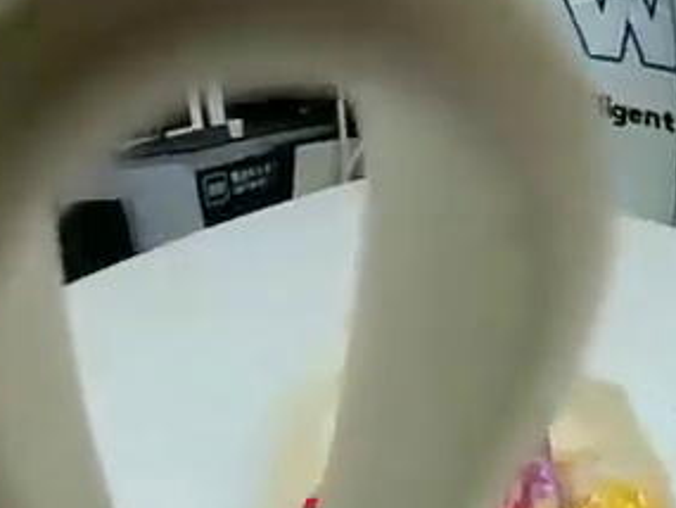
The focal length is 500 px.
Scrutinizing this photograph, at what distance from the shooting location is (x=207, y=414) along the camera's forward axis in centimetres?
30.7

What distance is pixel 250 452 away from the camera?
0.888 feet

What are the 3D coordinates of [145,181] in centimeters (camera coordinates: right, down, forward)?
(-84.7, -35.9, 215.9)

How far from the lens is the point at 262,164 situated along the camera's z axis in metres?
2.245

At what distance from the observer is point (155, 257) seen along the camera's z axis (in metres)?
0.653

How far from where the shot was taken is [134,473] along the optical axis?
0.826 feet

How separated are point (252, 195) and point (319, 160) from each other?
0.422 metres

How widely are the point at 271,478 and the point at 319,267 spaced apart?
1.081 feet

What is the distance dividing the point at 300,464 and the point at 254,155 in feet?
6.734

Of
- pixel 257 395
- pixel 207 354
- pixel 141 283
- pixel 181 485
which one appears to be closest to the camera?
pixel 181 485

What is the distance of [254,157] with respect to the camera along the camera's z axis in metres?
2.211

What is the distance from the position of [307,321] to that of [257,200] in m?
1.878

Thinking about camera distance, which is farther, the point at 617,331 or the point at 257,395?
the point at 617,331

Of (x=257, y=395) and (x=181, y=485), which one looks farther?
(x=257, y=395)

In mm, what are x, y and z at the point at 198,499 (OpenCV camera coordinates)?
(-72, 129, 233)

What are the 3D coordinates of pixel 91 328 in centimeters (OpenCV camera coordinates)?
(-24.1, 6.7, 44.5)

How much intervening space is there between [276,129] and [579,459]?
229.7cm

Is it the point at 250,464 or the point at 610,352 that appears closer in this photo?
the point at 250,464

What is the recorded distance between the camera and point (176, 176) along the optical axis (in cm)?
204.9

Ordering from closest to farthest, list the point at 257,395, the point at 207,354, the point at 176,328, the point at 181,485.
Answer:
the point at 181,485 → the point at 257,395 → the point at 207,354 → the point at 176,328

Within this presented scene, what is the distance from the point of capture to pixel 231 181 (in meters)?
2.144

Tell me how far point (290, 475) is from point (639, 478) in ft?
0.628

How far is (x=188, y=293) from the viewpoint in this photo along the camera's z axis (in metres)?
0.515
